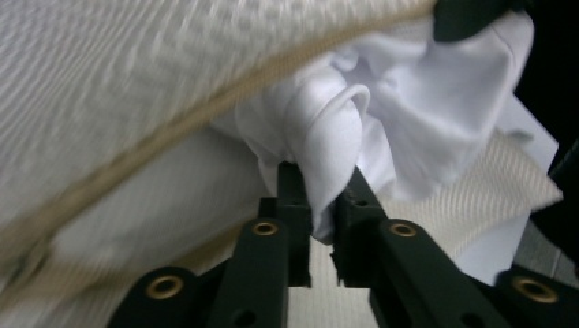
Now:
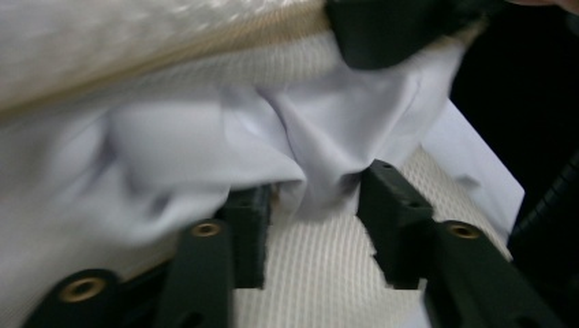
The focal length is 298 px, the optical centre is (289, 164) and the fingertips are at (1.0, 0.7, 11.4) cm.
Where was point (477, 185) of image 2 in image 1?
[529, 138]
